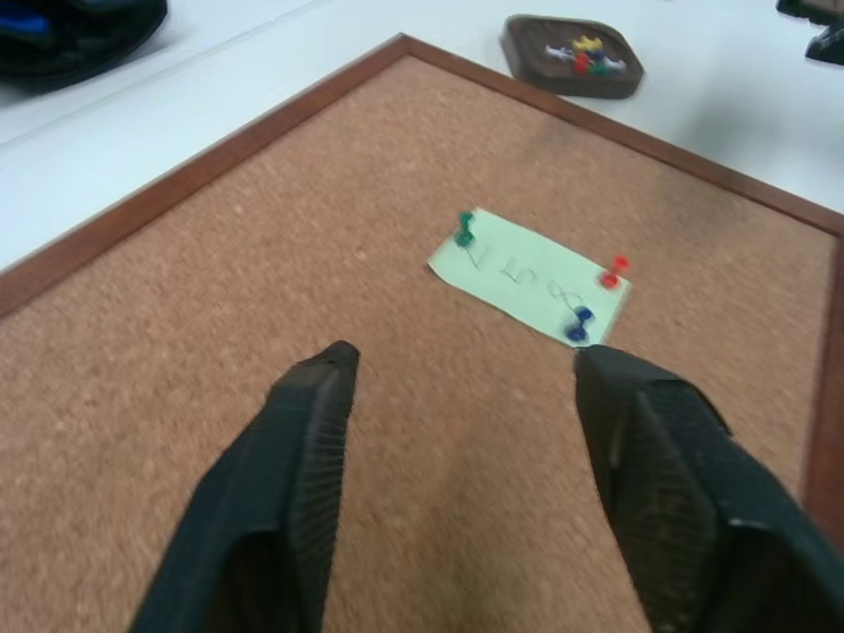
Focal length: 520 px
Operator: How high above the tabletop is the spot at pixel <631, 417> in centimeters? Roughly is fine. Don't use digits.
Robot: Ten centimetres.
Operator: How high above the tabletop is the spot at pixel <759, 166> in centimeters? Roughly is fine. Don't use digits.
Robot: Zero centimetres.
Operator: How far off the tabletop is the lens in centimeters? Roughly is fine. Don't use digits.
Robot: Seventeen centimetres.
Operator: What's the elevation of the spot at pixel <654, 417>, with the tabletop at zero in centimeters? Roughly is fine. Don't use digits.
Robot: Eleven centimetres.
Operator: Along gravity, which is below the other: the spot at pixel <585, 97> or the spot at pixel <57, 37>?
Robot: The spot at pixel <585, 97>.
